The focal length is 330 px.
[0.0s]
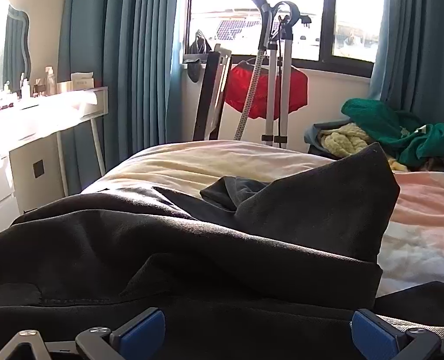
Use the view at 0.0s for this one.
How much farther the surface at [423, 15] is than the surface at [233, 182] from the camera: 0.88m.
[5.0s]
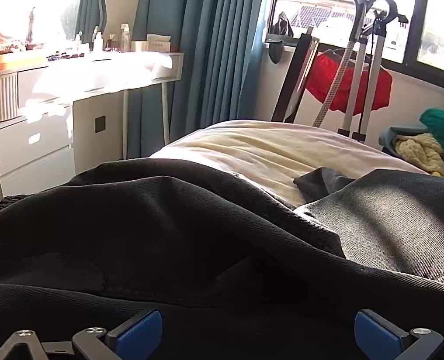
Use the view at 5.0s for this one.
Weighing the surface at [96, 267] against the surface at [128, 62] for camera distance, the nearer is the surface at [96, 267].
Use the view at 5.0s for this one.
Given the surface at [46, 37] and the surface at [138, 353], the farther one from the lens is the surface at [46, 37].
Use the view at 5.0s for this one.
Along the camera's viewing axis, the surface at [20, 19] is 0.96m out.
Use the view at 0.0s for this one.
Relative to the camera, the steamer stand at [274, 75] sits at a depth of 1.28m.
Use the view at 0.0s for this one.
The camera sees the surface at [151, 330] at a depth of 0.12m.
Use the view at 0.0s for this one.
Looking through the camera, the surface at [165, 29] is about 1.67m away.
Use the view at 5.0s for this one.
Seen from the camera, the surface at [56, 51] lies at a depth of 1.13m.
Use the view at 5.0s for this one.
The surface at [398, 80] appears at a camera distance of 1.54m.
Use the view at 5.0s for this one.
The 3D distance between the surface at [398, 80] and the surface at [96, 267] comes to 1.80m.
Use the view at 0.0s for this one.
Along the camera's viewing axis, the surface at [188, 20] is 1.86m out.
